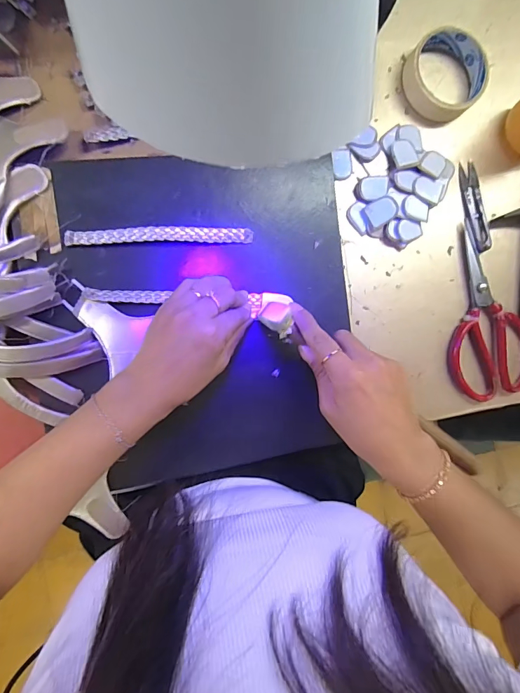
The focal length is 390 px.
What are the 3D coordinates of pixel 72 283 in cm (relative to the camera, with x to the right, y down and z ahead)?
(-17.1, -5.8, 35.7)

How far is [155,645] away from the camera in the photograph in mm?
178

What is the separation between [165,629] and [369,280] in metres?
0.357

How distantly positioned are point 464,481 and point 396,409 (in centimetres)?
8.7

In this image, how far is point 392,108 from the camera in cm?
42.7

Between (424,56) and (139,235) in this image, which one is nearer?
(139,235)

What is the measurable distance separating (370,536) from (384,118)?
41.5 cm

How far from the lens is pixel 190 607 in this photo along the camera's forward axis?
20.7 centimetres

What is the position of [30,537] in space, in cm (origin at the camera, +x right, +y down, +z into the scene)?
(-17.1, 14.2, 29.2)

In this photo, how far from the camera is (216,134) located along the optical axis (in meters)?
0.114

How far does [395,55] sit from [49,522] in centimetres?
56.0

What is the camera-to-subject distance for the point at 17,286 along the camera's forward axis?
1.068ft

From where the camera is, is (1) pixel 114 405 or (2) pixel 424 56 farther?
(2) pixel 424 56

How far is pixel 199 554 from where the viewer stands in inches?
9.24

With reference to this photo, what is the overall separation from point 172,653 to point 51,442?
0.583ft

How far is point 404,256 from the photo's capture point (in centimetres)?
43.2

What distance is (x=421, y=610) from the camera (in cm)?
20.8

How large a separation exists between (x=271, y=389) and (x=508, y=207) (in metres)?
0.344

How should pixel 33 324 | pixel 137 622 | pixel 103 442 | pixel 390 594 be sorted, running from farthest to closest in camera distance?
pixel 33 324 → pixel 103 442 → pixel 390 594 → pixel 137 622

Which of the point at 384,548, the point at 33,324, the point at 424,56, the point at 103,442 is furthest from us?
the point at 424,56

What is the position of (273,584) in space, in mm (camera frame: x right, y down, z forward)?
(8, 133, 218)

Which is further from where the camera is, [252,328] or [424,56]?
[424,56]

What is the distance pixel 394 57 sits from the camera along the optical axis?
0.425m
